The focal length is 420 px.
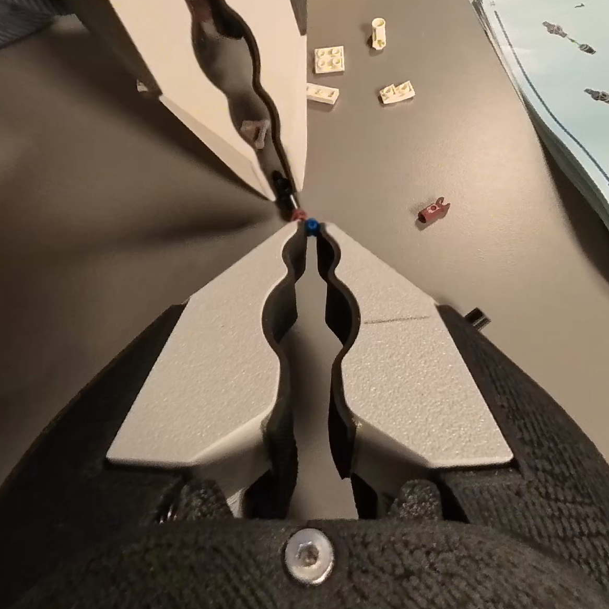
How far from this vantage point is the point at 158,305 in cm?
18.7

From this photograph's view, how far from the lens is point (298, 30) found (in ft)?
0.512

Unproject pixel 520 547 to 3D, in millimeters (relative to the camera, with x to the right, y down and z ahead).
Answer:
(26, 29, 54)

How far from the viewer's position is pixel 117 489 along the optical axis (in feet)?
0.212

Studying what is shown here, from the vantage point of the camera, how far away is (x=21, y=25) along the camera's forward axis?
0.804ft

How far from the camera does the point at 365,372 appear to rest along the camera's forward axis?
8.1cm

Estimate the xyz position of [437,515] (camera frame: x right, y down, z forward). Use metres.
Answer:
(0.018, 0.028, 0.060)

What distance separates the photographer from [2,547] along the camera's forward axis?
0.194 feet

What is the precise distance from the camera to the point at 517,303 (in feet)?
0.546

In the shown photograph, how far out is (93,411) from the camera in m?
0.075

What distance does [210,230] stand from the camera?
197 millimetres
